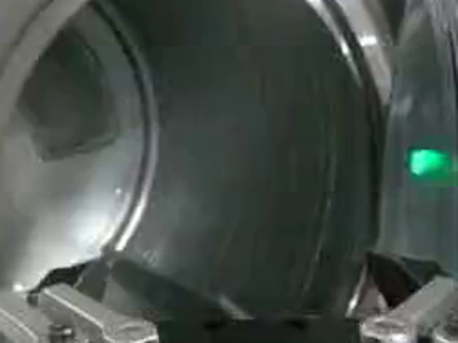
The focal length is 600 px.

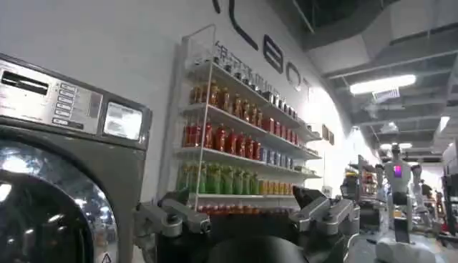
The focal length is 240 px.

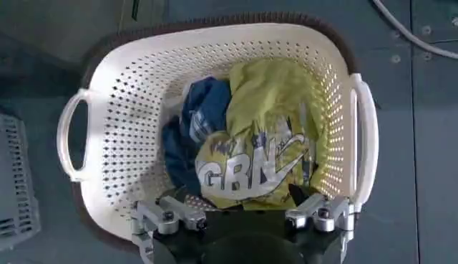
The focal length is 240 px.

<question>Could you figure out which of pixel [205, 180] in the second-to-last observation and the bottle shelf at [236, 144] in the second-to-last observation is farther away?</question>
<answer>the bottle shelf at [236, 144] in the second-to-last observation</answer>
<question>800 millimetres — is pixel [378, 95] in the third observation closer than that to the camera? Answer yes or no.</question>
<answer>yes</answer>
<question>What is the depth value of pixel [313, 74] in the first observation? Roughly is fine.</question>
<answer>626 millimetres</answer>
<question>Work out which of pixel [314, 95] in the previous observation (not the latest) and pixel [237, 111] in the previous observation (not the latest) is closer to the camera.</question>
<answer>pixel [237, 111] in the previous observation (not the latest)</answer>
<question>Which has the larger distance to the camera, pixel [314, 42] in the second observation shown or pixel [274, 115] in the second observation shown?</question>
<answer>pixel [314, 42] in the second observation shown</answer>
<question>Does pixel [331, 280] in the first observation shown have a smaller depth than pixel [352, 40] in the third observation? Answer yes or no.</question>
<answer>no</answer>
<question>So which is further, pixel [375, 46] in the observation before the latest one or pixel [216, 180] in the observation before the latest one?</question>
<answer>pixel [375, 46] in the observation before the latest one</answer>
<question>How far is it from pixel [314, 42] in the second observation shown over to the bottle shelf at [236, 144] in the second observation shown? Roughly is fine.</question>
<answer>3186 millimetres</answer>
